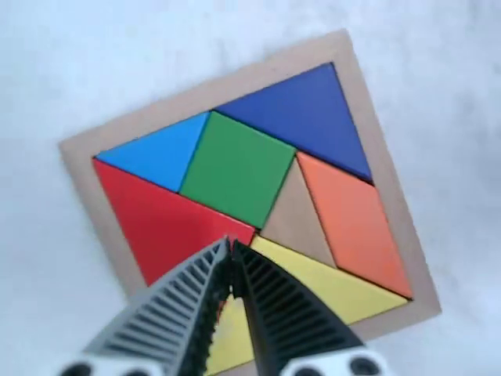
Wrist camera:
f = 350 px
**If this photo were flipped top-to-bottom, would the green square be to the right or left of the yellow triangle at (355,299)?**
Left

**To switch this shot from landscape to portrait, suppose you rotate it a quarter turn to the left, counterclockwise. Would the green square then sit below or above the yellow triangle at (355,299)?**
Below

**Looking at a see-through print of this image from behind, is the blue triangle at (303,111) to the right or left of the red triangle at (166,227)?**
Left

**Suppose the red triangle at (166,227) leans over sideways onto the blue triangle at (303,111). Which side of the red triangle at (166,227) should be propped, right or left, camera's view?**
Right

